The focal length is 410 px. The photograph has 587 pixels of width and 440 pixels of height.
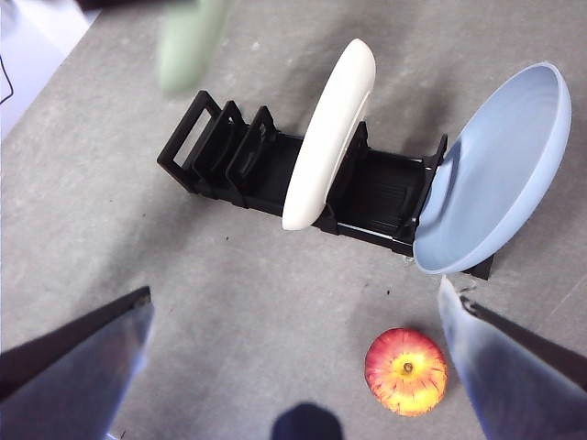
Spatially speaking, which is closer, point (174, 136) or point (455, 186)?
point (455, 186)

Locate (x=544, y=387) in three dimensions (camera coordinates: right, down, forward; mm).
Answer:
(51, 35, 87)

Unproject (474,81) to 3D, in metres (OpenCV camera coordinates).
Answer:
(0.220, -0.175, 0.527)

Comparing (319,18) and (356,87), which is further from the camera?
(319,18)

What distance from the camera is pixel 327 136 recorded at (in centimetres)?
32.6

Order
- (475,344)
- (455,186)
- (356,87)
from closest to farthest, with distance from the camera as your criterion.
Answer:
(475,344) < (356,87) < (455,186)

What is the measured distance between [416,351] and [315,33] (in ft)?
1.685

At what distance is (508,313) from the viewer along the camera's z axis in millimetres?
397

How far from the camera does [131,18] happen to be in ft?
2.735

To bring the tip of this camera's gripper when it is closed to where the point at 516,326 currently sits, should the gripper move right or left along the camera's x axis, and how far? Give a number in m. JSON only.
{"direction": "right", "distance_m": 0.055}

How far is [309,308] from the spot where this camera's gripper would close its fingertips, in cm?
33.1

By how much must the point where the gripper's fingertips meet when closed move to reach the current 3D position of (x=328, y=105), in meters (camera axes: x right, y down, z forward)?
(0.022, -0.114, 0.190)

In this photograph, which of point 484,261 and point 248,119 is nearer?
point 484,261

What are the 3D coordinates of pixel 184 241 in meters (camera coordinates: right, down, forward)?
(-0.154, 0.030, 0.549)

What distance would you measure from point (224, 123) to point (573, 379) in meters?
0.521

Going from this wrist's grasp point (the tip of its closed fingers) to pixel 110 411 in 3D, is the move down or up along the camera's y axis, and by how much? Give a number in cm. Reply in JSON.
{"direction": "down", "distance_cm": 2.3}

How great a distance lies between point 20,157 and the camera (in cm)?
73.4

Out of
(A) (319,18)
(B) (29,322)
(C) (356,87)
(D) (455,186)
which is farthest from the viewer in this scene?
(A) (319,18)

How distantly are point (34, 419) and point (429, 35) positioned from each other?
63.0cm

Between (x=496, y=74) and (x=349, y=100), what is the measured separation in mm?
295

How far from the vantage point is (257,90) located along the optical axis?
636 millimetres

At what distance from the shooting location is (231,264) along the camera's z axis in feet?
1.677

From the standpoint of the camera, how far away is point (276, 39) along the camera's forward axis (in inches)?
26.58

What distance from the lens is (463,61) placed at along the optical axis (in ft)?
1.788

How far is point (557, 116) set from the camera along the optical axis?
275 millimetres

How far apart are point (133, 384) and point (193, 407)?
0.084m

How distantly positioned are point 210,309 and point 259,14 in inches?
20.31
